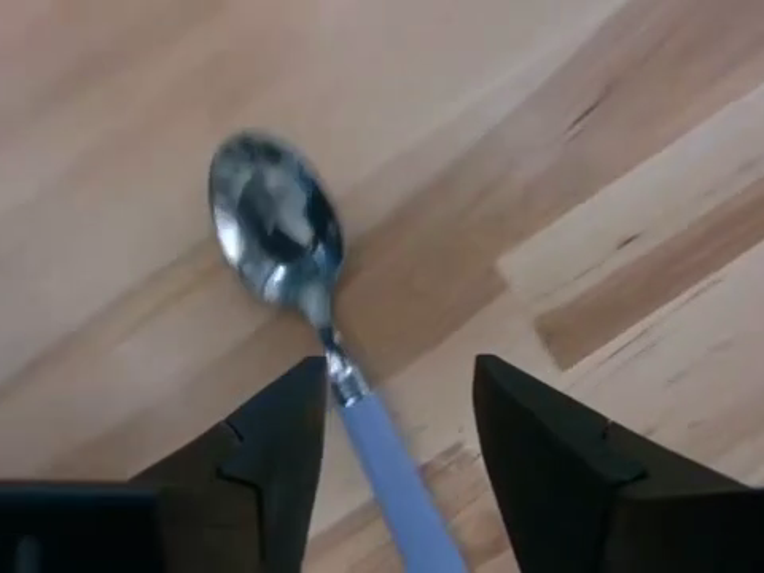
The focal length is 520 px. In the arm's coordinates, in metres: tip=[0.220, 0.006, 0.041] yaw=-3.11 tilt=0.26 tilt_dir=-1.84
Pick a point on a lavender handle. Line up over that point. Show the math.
Lavender handle: pixel (425, 543)
Going straight down, the gripper lands at: (378, 333)
Error right in the picture ≈ 0.016 m
Error up in the picture ≈ -0.073 m
Picture right, in the arm's axes = (cos(yaw), sin(yaw)) = (cos(-3.11), sin(-3.11)) = (-1.000, -0.032)
Picture up, in the arm's axes = (-sin(yaw), cos(yaw)) = (0.032, -1.000)
Move = error right · picture right + error up · picture up = 0.016 · (-1.000, -0.032) + (-0.073) · (0.032, -1.000) = (-0.018, 0.072) m
Goal = tip + move = (0.220, 0.006) + (-0.018, 0.072) = (0.202, 0.078) m
Distance to move = √((-0.018)² + 0.072²) = 0.074 m
Lined up before moving (within 0.02 m)? 0.074 ≥ 0.02, so no
